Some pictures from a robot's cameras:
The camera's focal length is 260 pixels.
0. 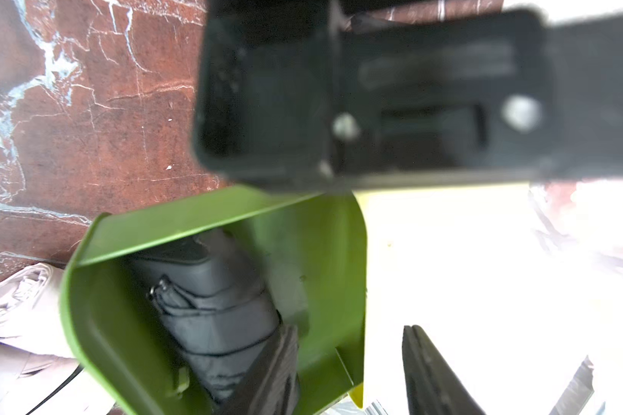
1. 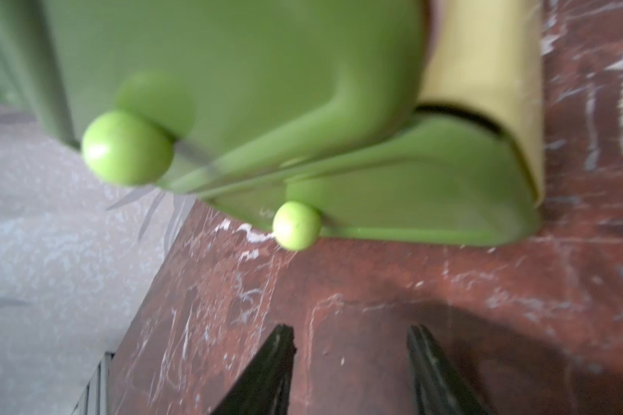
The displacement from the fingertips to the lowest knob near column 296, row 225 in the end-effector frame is 26 millimetres to the left, 19 millimetres up and 39 millimetres forward.
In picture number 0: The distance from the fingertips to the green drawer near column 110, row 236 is 99 millimetres.
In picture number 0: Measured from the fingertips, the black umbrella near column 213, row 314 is 72 millimetres away.
